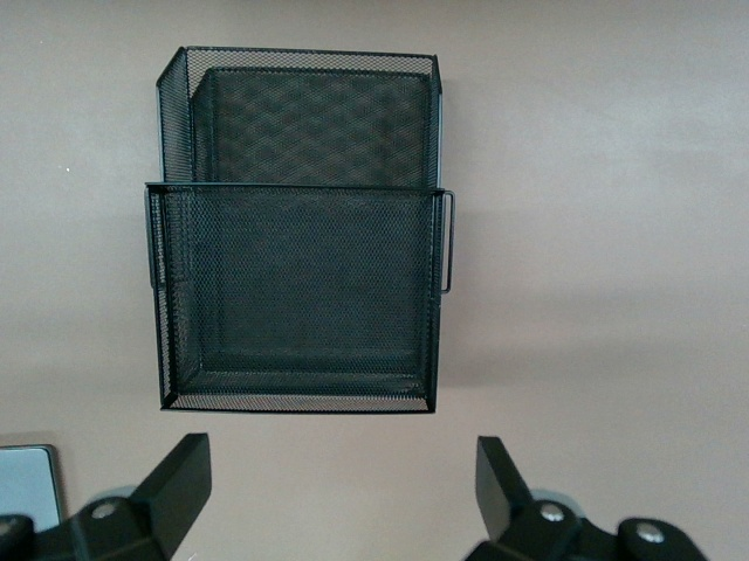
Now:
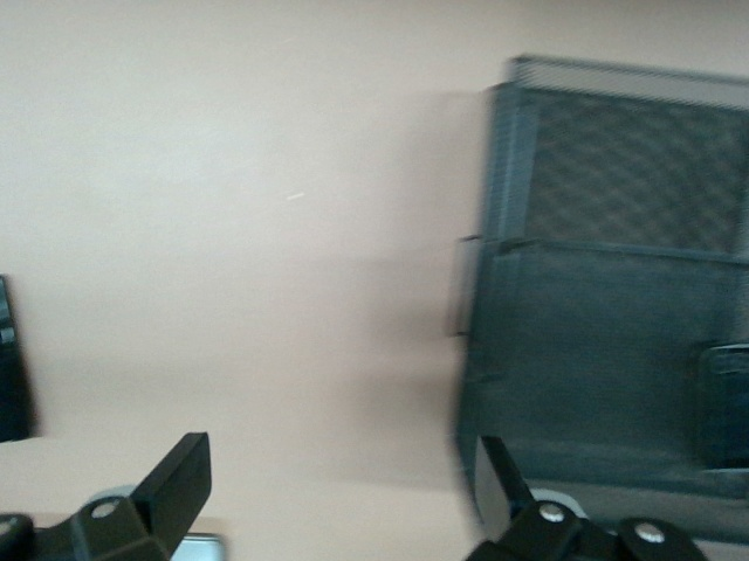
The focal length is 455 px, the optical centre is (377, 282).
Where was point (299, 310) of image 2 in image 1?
[87, 260]
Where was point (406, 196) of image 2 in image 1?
[157, 163]
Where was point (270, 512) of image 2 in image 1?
[91, 422]
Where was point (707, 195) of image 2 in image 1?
[395, 143]
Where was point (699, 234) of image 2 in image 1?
[393, 174]
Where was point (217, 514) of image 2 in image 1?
[48, 428]
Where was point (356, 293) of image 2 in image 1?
[130, 244]
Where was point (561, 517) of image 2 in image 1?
on the gripper
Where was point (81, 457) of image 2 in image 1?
out of view
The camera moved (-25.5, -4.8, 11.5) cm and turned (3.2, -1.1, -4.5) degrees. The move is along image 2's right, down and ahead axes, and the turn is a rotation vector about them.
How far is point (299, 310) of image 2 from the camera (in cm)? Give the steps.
Same point in image 1: (87, 260)
Lens distortion: small
With the camera's turn undone = (87, 260) rotated by (-3.2, 1.1, 4.5) degrees = (101, 264)
Parallax in x = 101 - 299 = -198 px
Pixels from centre = 101 - 377 = -276 px
Depth = (focal length * move right - pixels from centre * move ahead) / parallax = (455 * (-25.5) - (-276) * 11.5) / (-198) = (-11602.5 - (-3174)) / (-198) = -8428.5 / (-198) = 42.6 cm
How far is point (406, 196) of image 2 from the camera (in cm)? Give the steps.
Same point in image 1: (157, 163)
Lens distortion: small
With the camera's turn undone = (157, 163) rotated by (-3.2, 1.1, 4.5) degrees = (179, 175)
Parallax in x = 179 - 406 = -227 px
Pixels from centre = 179 - 377 = -198 px
Depth = (focal length * move right - pixels from centre * move ahead) / parallax = (455 * (-25.5) - (-198) * 11.5) / (-227) = (-11602.5 - (-2277)) / (-227) = -9325.5 / (-227) = 41.1 cm
